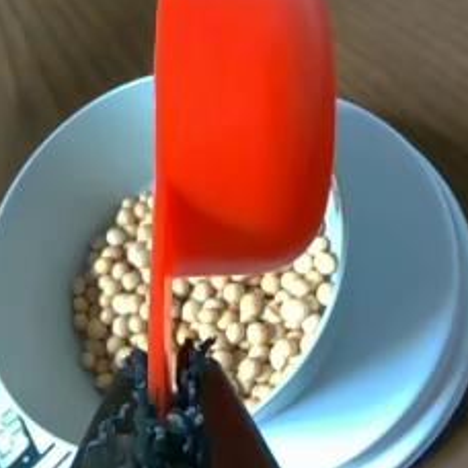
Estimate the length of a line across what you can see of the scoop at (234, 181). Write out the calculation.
Actual size: about 2.7 cm
Endpoints: (155, 180), (331, 183)
Size in the image = sqrt((331 - 155)^2 + (183 - 180)^2) = 176 px
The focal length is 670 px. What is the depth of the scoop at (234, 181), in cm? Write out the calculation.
Distance = focal length * actual size / size in the image = 670 * 2.7 / 176 = 10.3 cm
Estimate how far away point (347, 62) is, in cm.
29.2
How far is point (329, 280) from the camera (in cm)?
20.6
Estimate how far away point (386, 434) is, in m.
0.19
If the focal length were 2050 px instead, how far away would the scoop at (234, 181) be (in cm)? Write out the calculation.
Distance = focal length * actual size / size in the image = 2050 * 2.7 / 176 = 31.4 cm
